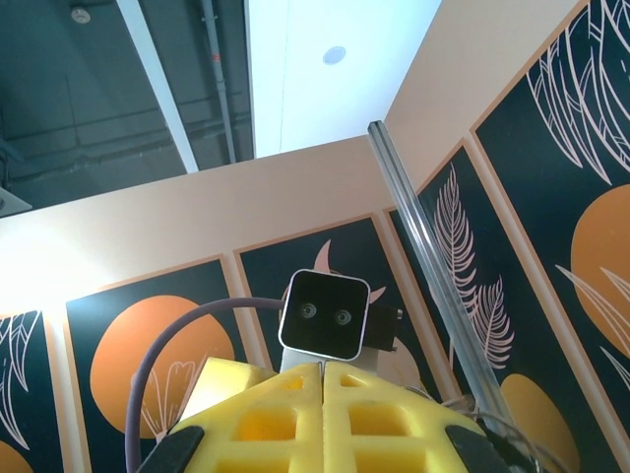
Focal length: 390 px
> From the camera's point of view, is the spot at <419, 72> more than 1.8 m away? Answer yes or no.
No.
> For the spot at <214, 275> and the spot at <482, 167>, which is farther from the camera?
spot at <214, 275>
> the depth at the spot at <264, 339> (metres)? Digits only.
0.780
